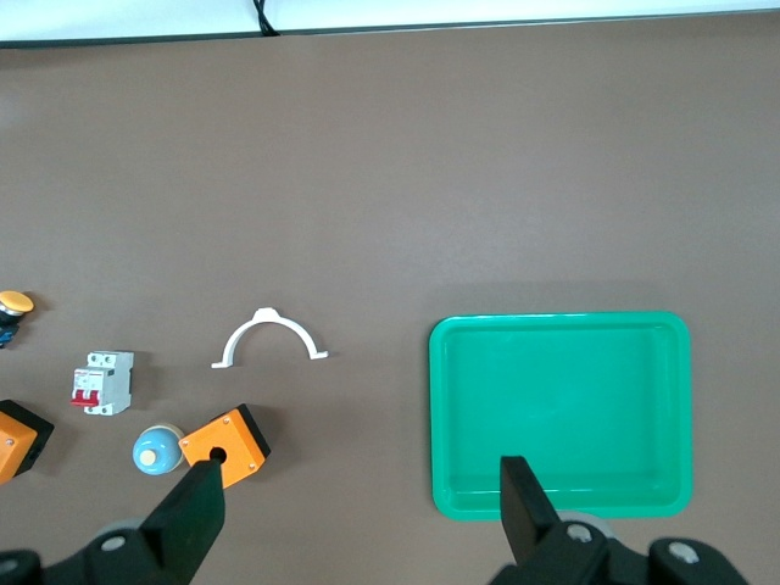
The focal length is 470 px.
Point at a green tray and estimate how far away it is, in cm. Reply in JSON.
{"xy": [583, 393], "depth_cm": 62.7}
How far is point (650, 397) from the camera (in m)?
0.625
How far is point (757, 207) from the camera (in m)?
0.622
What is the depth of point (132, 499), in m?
0.635
